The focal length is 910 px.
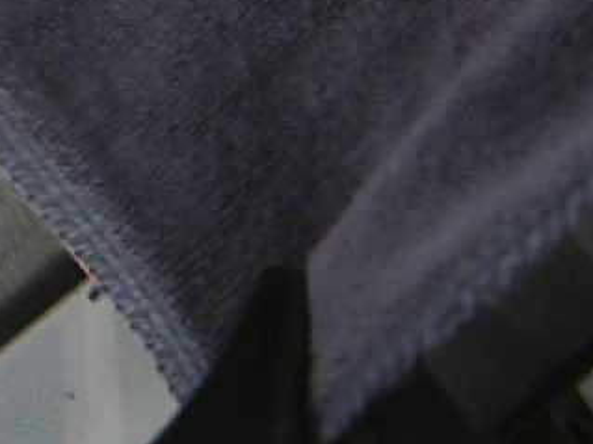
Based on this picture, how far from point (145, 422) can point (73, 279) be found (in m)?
0.336

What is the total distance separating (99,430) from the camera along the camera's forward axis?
2.959ft

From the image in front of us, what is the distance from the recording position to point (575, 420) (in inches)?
17.49

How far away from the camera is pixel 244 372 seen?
0.092m

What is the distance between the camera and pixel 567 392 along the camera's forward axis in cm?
40.4

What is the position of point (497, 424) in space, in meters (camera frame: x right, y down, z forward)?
(0.085, 0.084, 0.403)

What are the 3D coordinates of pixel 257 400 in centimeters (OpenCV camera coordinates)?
(-0.4, 1.6, 8.7)

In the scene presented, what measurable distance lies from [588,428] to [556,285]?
0.106m

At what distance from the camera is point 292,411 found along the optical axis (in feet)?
0.283

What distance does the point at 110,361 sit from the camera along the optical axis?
960 mm

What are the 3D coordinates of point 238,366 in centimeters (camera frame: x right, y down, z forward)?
(-0.6, 1.4, 9.3)

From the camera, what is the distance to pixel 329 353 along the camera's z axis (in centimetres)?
9.6

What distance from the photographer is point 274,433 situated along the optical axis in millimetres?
82

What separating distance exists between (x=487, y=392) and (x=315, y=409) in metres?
0.321

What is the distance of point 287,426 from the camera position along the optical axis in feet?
0.273
